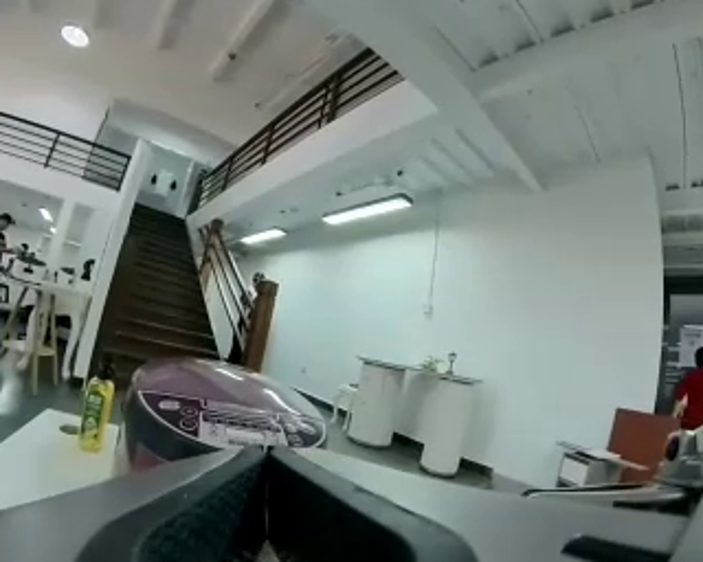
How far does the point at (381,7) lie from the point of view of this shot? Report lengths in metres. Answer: 1.38 metres
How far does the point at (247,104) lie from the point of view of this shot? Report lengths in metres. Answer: 7.19 metres
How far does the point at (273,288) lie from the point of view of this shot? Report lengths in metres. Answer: 3.10 metres
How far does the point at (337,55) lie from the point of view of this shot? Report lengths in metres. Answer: 5.57 metres
